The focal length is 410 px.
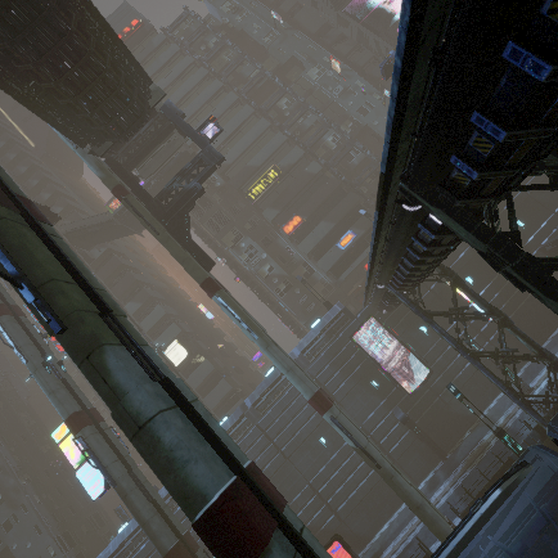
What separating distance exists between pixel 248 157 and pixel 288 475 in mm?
34903

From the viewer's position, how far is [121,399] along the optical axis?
26.4 ft

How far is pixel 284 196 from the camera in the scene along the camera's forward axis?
158ft

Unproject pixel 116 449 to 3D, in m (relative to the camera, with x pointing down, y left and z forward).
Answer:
(9.58, 9.24, 25.03)

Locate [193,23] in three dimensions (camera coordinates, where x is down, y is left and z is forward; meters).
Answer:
(-38.00, 12.63, 58.33)

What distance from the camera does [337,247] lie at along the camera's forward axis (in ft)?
151

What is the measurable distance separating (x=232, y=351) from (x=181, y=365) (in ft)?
41.5

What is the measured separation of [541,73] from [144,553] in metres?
41.6

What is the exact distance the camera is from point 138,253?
63901mm

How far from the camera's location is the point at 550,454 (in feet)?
36.5

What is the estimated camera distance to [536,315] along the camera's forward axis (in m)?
32.7

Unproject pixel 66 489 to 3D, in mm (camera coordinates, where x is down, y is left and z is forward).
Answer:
(27549, 28138, 58996)

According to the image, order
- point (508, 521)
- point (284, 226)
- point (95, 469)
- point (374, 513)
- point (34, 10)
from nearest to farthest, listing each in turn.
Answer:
point (34, 10), point (508, 521), point (95, 469), point (374, 513), point (284, 226)

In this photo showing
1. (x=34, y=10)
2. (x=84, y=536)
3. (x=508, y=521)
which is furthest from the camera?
(x=84, y=536)

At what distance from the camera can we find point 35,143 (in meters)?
63.5

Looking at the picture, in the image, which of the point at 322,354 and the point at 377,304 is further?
the point at 322,354

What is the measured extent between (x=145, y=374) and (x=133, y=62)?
2093 cm

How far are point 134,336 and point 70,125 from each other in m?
17.7

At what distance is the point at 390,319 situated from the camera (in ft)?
114

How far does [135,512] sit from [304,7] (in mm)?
63423

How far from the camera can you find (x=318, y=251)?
4686 centimetres

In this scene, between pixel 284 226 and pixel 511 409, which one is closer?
pixel 511 409

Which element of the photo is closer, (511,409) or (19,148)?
(511,409)
